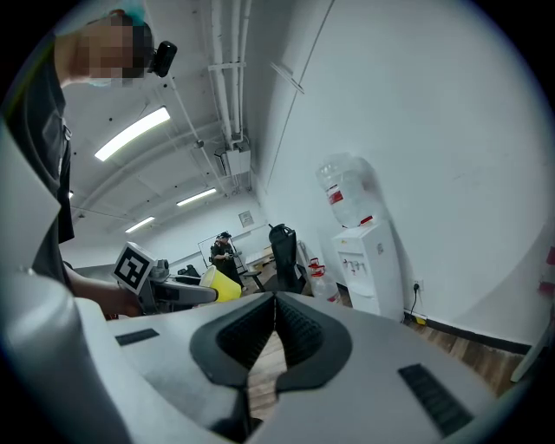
1. Point (319, 179) — depth in cm?
84.6 cm
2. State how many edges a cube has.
A cube has 12 edges.
3. Camera-wise, the dispenser seen at (365, 259) or the point seen at (223, 284), which is closer?
the point seen at (223, 284)
4. Is point (303, 254) farther from the camera than point (305, 343), or is it the other way around?
point (303, 254)
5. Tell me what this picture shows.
A fisheye view past a gripper's black fingers shows a white-walled room with a water dispenser, an office chair, a person close by on the left and another person farther back.
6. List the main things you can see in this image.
There are two people, a water dispenser with a bottle on top, a black office chair, ceiling lights, a yellow object and black gripper fingers.
7. Quick one: depth of point (385, 227) in cm?
66.6 cm
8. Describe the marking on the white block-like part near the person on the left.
It has a black and white square marker pattern, like a fiducial tag.
